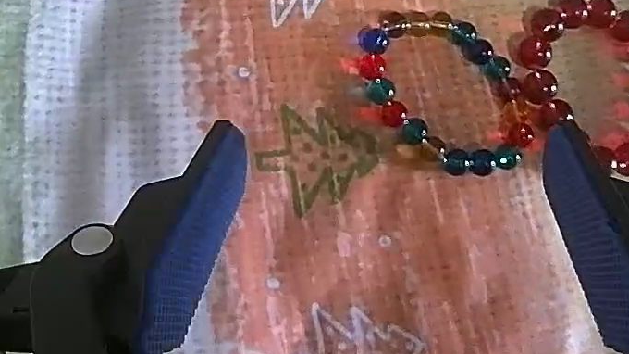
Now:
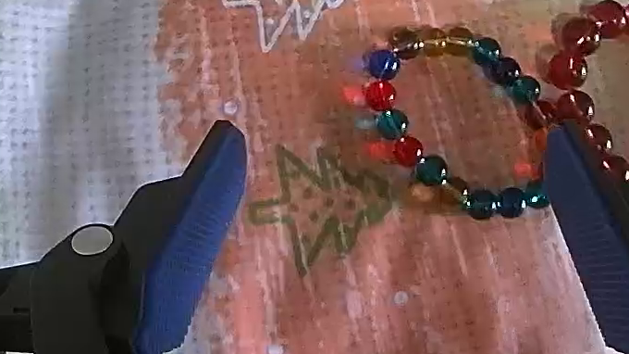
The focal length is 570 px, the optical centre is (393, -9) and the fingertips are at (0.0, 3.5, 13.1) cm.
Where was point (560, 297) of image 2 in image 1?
[525, 250]
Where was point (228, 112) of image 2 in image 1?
[242, 76]
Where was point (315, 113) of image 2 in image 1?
[316, 80]
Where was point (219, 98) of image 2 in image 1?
[234, 64]
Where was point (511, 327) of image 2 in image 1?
[482, 273]
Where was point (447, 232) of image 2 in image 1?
[426, 185]
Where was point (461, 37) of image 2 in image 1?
[442, 21]
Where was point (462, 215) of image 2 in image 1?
[439, 171]
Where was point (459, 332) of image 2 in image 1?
[435, 275]
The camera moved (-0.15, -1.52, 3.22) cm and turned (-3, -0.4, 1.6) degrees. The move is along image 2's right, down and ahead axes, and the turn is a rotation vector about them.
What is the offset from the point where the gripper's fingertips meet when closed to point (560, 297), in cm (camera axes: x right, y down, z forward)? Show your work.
Same point in image 1: (525, 250)
Lens distortion: too large to triangulate
Depth ≈ 15.2 cm
Right of the camera ≈ 5.1 cm
Down from the camera ≈ 9.4 cm
Offset = (right, down, depth) - fingertips = (5.1, 9.4, 15.2) - (0.0, 3.5, 13.1) = (5.1, 5.9, 2.1) cm
Between the fingers? no
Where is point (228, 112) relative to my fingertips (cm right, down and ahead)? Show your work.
Same point in image 1: (242, 76)
Lens distortion: small
Corrected for the turn = (242, 76) rotated by (3, 0.4, -1.6) degrees = (249, 50)
Parallax in y = 50 - 112 = -62 px
Pixels from centre = 50 - (-9) = 59 px
Depth = (focal length · move down - pixels from centre · move ahead) / parallax = (570 · (-1.52) - 59 · 3.22) / (-62) = (-866.4 - 189.98) / (-62) = -1056.38 / (-62) = 17.0 cm
Right of the camera ≈ -5.2 cm
Down from the camera ≈ 3.8 cm
Offset = (right, down, depth) - fingertips = (-5.2, 3.8, 17.0) - (0.0, 3.5, 13.1) = (-5.2, 0.3, 3.9) cm
Between the fingers? no
